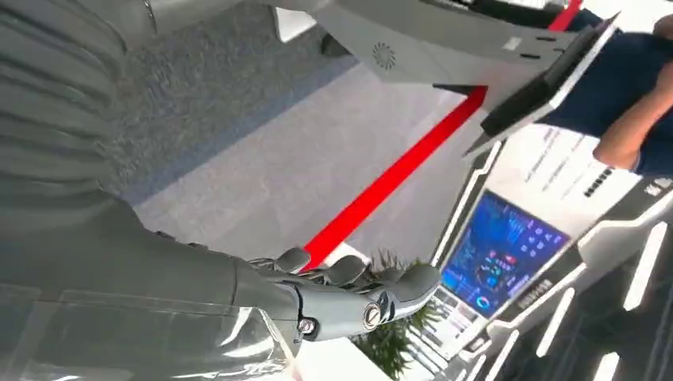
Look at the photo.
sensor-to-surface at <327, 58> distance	1.7 metres
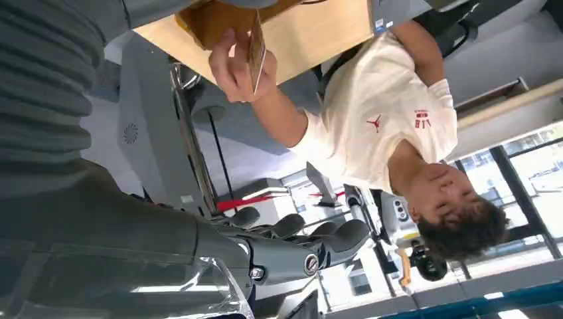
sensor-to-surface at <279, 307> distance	5.1 metres
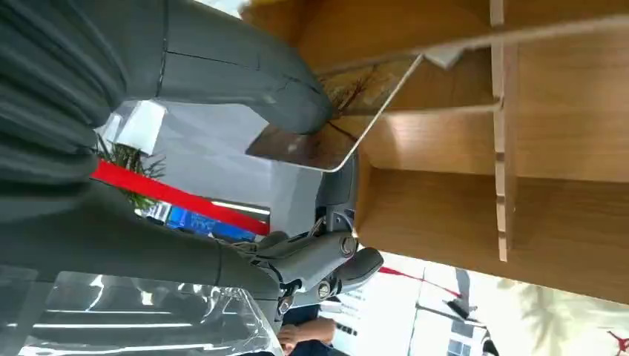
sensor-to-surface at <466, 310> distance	3.0 metres
